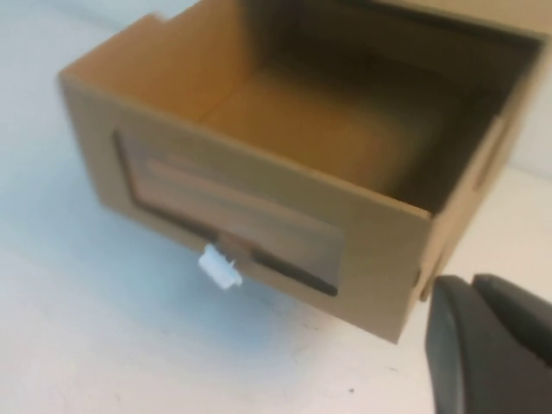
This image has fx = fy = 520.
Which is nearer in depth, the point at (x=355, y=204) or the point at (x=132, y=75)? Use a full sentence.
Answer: In the depth comparison of the point at (x=355, y=204) and the point at (x=132, y=75), the closer one is the point at (x=355, y=204).
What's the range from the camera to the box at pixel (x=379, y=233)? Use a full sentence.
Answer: The depth at the box at pixel (x=379, y=233) is 288 millimeters.
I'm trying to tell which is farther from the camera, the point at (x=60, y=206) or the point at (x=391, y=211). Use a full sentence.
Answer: Depth comparison of the point at (x=60, y=206) and the point at (x=391, y=211): the farther is the point at (x=60, y=206).
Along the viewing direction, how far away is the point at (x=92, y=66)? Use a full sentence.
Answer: From the lens, the point at (x=92, y=66) is about 387 millimeters away.
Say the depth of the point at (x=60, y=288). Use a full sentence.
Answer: In camera coordinates, the point at (x=60, y=288) has a depth of 530 millimeters.
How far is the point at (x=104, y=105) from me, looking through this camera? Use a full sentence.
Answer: The point at (x=104, y=105) lies at roughly 351 millimeters from the camera.
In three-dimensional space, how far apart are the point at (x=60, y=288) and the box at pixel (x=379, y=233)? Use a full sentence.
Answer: In the real scene, the point at (x=60, y=288) and the box at pixel (x=379, y=233) are separated by 369 millimeters, point to point.
